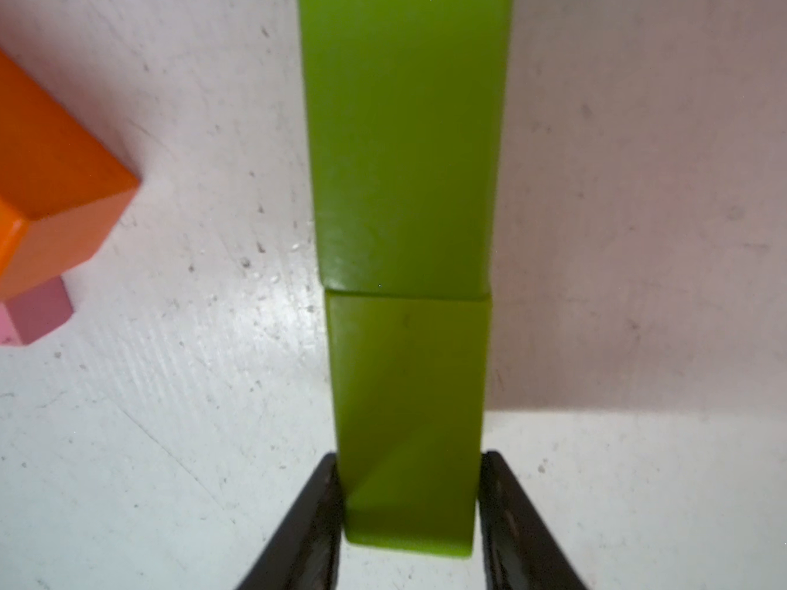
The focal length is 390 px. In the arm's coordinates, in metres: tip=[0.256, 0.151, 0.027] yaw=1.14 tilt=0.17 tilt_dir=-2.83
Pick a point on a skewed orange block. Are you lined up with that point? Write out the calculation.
Skewed orange block: at (3, 195)
Spot straight below the gripper: (418, 474)
Offset right in the image ~ -0.075 m
Offset up in the image ~ 0.063 m
Image right, in the arm's axes = (cos(yaw), sin(yaw)) = (cos(1.14), sin(1.14)) = (0.418, 0.909)
Image up, in the arm's axes = (-sin(yaw), cos(yaw)) = (-0.909, 0.418)
Move = offset right * image right + offset up * image up = -0.075 * (0.418, 0.909) + 0.063 * (-0.909, 0.418) = (-0.089, -0.042) m
New position = tip + move = (0.256, 0.151) + (-0.089, -0.042) = (0.167, 0.109) m
Distance to move = sqrt((-0.089)**2 + (-0.042)**2) = 0.098 m
Lined up (within 0.02 m)? 0.098 >= 0.02, so no
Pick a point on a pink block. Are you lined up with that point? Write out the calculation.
Pink block: at (45, 305)
Spot straight below the gripper: (418, 474)
Offset right in the image ~ -0.101 m
Offset up in the image ~ 0.031 m
Image right, in the arm's axes = (cos(yaw), sin(yaw)) = (cos(1.14), sin(1.14)) = (0.418, 0.909)
Image up, in the arm's axes = (-sin(yaw), cos(yaw)) = (-0.909, 0.418)
Move = offset right * image right + offset up * image up = -0.101 * (0.418, 0.909) + 0.031 * (-0.909, 0.418) = (-0.070, -0.079) m
New position = tip + move = (0.256, 0.151) + (-0.070, -0.079) = (0.186, 0.072) m
Distance to move = sqrt((-0.070)**2 + (-0.079)**2) = 0.106 m
Lined up (within 0.02 m)? 0.106 >= 0.02, so no
